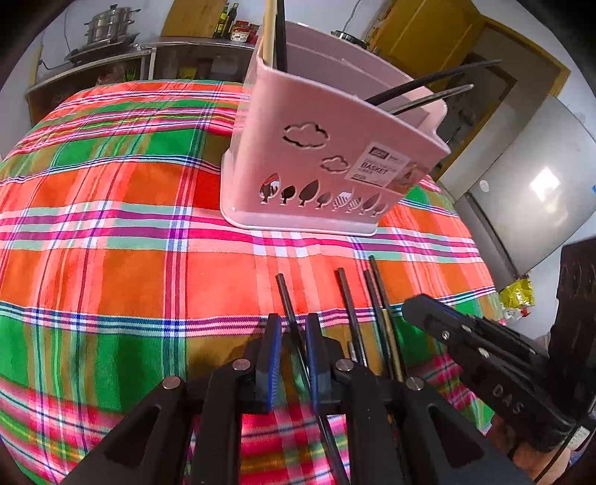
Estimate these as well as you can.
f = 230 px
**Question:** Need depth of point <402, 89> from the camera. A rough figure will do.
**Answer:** In this image, the depth of point <402, 89> is roughly 4 in.

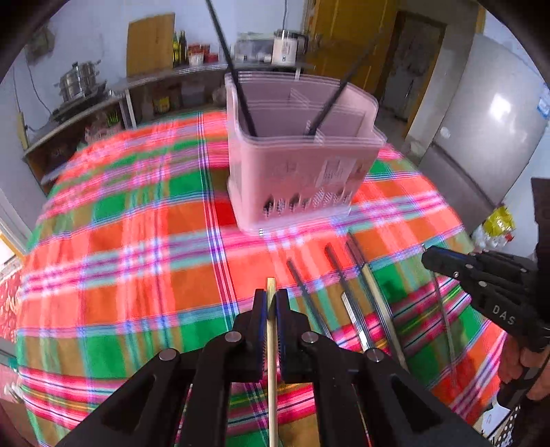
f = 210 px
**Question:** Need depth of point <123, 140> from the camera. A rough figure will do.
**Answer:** In this image, the depth of point <123, 140> is roughly 13 in.

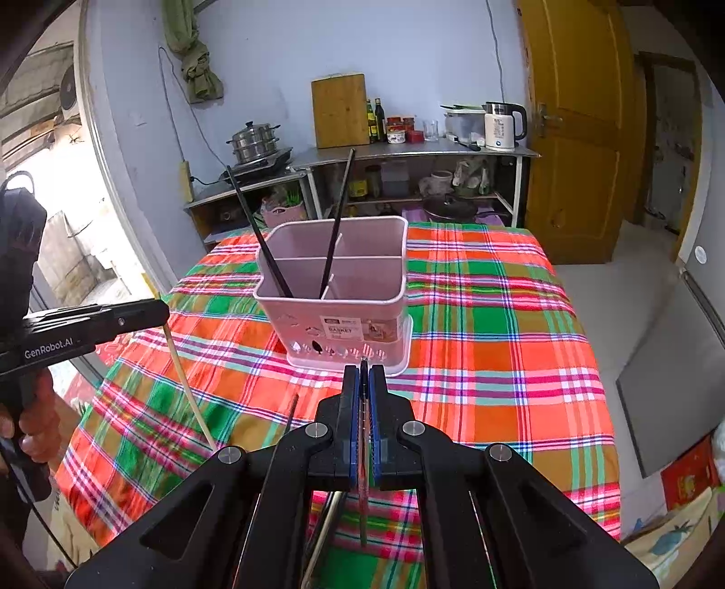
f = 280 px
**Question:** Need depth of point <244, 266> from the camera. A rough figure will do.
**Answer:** In this image, the depth of point <244, 266> is roughly 21 in.

